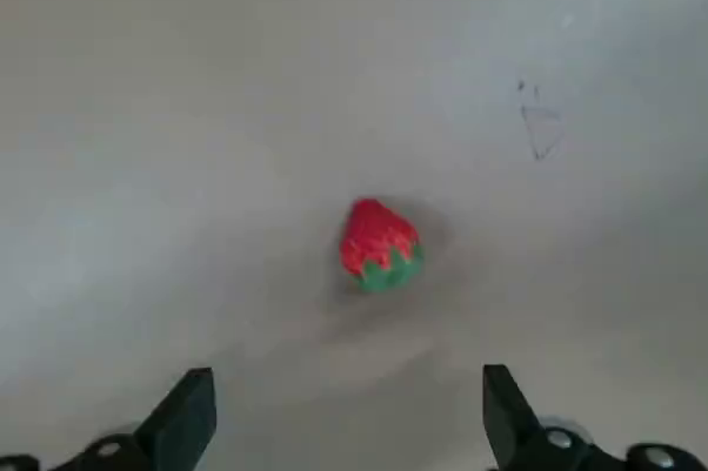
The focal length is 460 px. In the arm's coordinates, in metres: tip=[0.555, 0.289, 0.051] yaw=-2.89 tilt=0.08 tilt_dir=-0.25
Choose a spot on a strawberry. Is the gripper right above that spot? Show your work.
Strawberry: pixel (380, 248)
Where the gripper would land: (364, 330)
Error right in the picture ≈ 0.009 m
Error up in the picture ≈ 0.038 m
Picture right, in the arm's axes = (cos(yaw), sin(yaw)) = (cos(-2.89), sin(-2.89)) = (-0.969, -0.249)
Picture up, in the arm's axes = (-sin(yaw), cos(yaw)) = (0.249, -0.969)
Move = error right * picture right + error up * picture up = 0.009 * (-0.969, -0.249) + 0.038 * (0.249, -0.969) = (0.001, -0.039) m
Target = tip + move = (0.555, 0.289) + (0.001, -0.039) = (0.556, 0.250) m
Distance to move = sqrt(0.001^2 + (-0.039)^2) = 0.039 m
Lined up (within 0.02 m)? 0.039 >= 0.02, so no
